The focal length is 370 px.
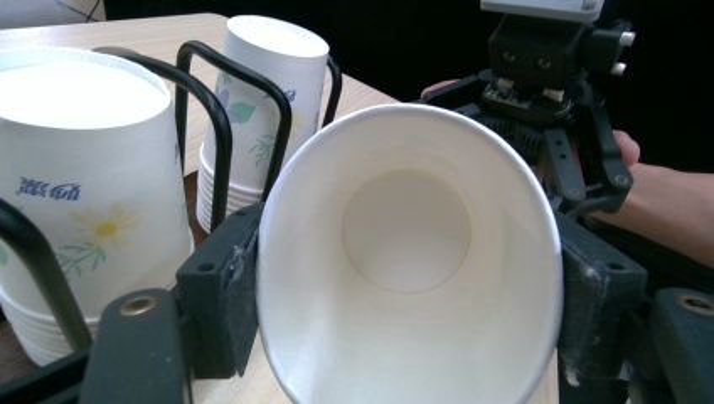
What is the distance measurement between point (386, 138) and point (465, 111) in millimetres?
152

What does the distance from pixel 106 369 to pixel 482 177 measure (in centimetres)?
8.2

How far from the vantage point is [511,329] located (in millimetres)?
83

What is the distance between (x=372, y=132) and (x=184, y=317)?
5.6 cm

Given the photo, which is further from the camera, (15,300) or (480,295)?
(15,300)

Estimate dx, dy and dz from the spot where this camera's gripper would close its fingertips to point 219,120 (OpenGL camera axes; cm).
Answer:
(-6.5, 4.1, -3.3)

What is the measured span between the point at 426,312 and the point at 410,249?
21 millimetres

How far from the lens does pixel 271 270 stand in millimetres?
85

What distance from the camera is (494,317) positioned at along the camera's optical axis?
0.290ft

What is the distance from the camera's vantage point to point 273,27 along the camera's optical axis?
0.654 feet

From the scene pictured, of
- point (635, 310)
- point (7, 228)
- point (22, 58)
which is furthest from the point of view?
point (22, 58)

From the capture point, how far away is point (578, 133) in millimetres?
206

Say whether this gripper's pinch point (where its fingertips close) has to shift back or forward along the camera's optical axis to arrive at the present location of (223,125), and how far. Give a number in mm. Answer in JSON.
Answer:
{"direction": "forward", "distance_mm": 34}

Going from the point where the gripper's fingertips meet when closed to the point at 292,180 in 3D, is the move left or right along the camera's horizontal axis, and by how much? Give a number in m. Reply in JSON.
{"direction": "left", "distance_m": 0.024}

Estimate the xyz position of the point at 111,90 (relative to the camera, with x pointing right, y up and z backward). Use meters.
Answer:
(-0.082, 0.038, -0.121)

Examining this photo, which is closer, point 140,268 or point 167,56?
point 140,268

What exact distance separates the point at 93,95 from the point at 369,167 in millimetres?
92

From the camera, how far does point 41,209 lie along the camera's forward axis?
0.11m

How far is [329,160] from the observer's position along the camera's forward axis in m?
0.09

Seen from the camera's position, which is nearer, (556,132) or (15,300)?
(15,300)

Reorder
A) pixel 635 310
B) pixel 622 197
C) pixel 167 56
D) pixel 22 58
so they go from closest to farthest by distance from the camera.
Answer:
1. pixel 635 310
2. pixel 22 58
3. pixel 622 197
4. pixel 167 56

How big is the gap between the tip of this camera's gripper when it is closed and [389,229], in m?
0.007

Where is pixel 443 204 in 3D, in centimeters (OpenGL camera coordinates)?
(2.6, -0.1, -10.9)

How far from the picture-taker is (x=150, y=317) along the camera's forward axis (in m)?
0.06

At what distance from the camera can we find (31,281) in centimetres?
12.4

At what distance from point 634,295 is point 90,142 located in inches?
5.35

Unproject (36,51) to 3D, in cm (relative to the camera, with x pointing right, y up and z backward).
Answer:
(-10.9, 5.1, -12.3)
